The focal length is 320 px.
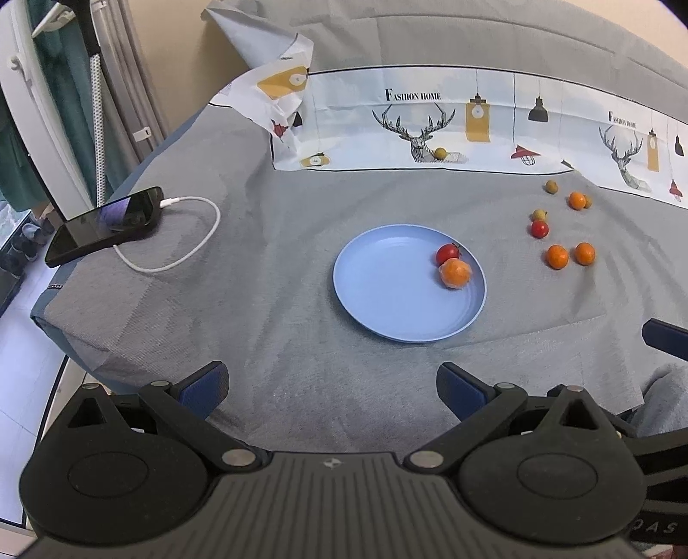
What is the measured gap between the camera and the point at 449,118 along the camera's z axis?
2.062 feet

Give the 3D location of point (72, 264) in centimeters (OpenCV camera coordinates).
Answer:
(-28.0, -2.4, 25.4)

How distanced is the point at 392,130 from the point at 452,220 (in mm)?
314

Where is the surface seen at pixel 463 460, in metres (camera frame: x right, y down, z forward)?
(0.029, 0.039, 0.060)

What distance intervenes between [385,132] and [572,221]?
449mm

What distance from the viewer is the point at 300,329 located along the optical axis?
38.0cm

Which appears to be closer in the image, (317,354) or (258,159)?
(317,354)

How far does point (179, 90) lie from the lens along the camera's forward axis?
30.80 inches

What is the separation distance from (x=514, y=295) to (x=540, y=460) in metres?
0.39

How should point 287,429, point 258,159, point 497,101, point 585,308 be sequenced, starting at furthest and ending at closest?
point 497,101
point 258,159
point 585,308
point 287,429

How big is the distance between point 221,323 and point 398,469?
1.045ft

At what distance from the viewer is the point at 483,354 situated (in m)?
0.33

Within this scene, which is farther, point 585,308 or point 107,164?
point 107,164

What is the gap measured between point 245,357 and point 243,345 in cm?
1.5

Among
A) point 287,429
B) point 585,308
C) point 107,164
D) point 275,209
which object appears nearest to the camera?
point 287,429

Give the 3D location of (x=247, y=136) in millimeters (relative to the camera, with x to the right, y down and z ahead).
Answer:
(-146, -250, 474)

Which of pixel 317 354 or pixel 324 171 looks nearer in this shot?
pixel 317 354

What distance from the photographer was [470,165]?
0.59 meters

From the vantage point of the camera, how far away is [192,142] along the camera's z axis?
1.340 ft

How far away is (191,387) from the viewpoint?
0.10 m

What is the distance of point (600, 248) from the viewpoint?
0.42 meters

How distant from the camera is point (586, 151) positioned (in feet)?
1.92

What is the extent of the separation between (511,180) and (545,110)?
0.843 feet
